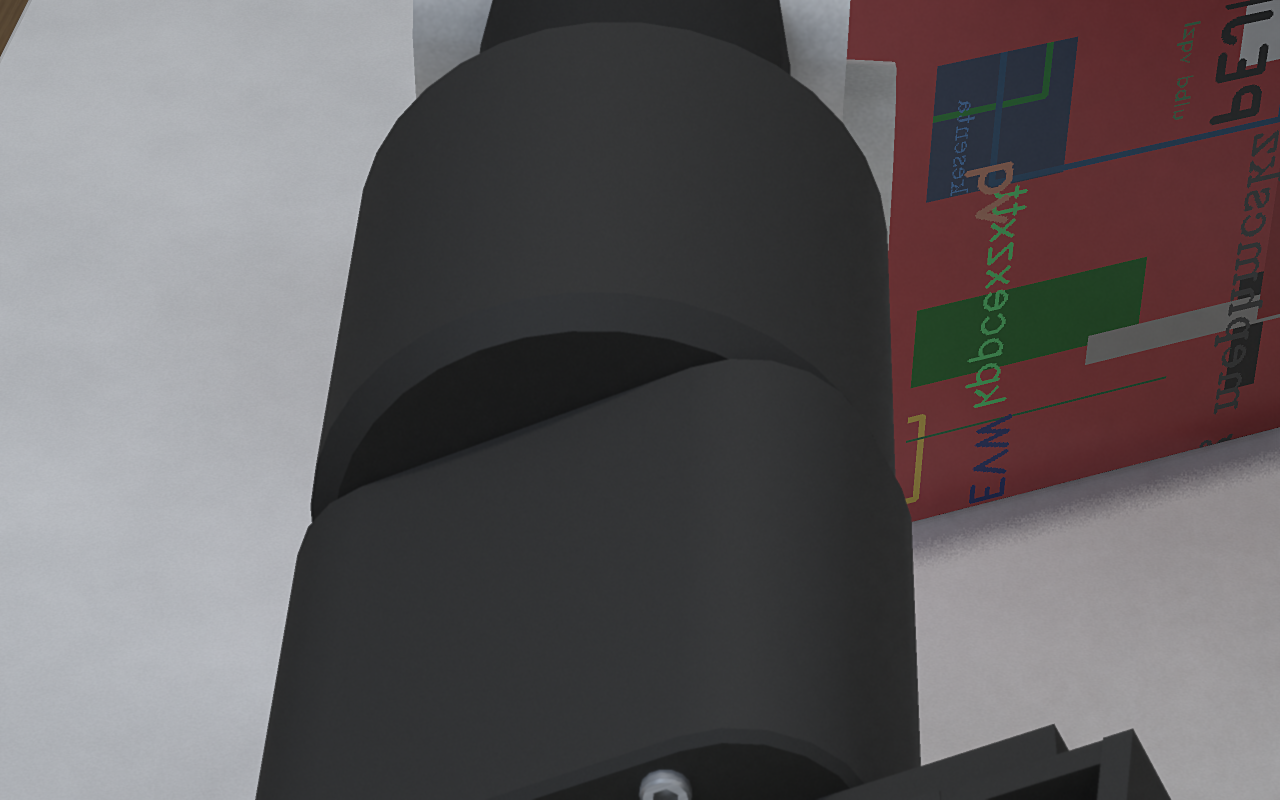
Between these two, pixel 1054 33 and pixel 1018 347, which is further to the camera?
pixel 1018 347

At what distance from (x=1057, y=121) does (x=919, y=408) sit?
0.078m

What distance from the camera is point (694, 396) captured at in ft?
1.259

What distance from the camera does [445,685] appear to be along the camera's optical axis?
1.197 ft

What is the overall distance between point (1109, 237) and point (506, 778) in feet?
1.651

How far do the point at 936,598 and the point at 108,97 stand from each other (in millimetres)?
306

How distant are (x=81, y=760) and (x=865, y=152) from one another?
0.925 ft

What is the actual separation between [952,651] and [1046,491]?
66mm

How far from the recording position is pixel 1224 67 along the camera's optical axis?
816 mm

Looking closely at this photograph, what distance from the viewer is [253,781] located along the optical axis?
2.563ft

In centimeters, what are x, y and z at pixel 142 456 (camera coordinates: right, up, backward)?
(-12.2, -1.4, -87.4)

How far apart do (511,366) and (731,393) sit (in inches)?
0.99

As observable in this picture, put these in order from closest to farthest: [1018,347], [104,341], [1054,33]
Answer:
1. [1054,33]
2. [1018,347]
3. [104,341]

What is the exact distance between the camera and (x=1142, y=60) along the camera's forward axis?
804mm

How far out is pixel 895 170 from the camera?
793 mm

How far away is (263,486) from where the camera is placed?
2.839 ft

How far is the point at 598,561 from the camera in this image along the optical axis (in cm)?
36.9

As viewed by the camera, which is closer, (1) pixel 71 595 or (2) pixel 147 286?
(1) pixel 71 595

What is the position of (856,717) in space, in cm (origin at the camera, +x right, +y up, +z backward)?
(2.1, -3.1, -35.1)

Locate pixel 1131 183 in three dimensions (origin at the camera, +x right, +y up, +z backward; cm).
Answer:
(11.3, 5.0, -82.4)

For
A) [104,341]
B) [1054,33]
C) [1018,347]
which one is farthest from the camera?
[104,341]

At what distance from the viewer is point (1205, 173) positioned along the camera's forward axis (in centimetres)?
83.2
